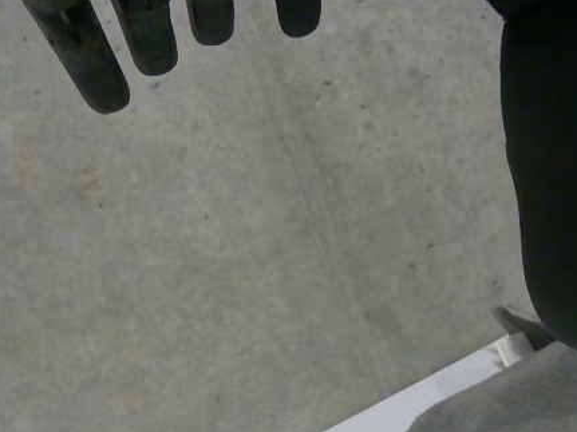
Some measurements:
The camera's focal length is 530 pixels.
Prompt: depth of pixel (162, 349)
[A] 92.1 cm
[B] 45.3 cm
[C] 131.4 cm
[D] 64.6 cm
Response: D

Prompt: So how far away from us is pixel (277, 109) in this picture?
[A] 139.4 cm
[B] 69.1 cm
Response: B

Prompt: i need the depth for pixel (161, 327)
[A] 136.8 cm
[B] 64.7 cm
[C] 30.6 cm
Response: B

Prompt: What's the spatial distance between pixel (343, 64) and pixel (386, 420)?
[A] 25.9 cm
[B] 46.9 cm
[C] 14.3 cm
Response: B

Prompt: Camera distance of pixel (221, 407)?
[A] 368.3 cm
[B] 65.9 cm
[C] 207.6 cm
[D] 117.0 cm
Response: B

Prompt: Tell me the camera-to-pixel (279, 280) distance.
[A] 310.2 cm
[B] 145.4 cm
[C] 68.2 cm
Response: C

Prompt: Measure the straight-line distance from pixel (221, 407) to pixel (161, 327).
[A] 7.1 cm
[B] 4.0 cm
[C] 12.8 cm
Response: C

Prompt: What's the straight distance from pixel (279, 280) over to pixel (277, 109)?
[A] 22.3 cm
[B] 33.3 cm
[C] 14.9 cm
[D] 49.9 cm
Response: A

